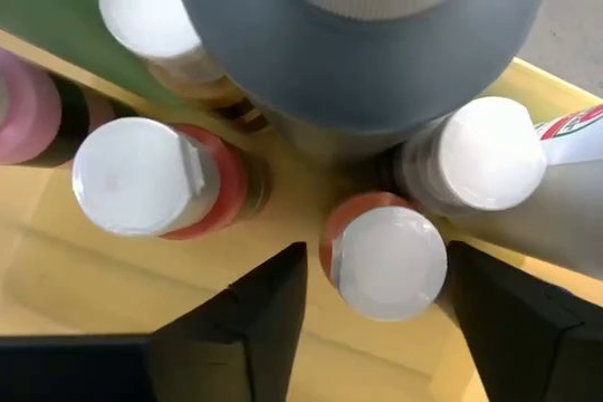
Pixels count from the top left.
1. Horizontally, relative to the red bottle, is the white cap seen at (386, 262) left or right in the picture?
Right.
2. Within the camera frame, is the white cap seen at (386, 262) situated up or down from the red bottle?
Down.
